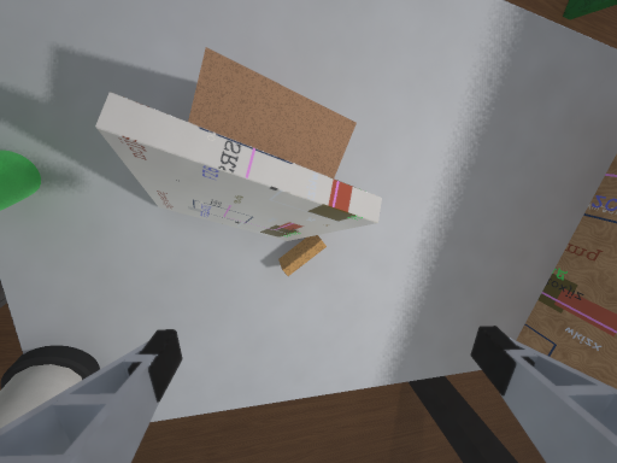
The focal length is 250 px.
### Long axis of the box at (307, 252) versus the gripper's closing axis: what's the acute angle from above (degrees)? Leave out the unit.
36

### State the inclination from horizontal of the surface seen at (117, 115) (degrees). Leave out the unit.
28

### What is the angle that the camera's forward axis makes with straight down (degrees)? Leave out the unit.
26

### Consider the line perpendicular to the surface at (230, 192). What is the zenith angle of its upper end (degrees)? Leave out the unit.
62

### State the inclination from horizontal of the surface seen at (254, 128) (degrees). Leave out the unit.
0

